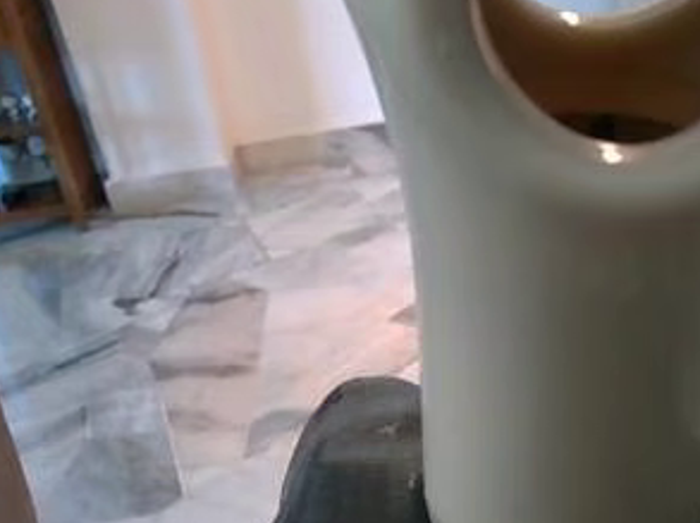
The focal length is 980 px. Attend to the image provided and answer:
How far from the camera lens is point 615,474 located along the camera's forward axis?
60mm

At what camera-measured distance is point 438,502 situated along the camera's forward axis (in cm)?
6.7

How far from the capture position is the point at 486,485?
6.3 cm

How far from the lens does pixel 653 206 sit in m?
0.062
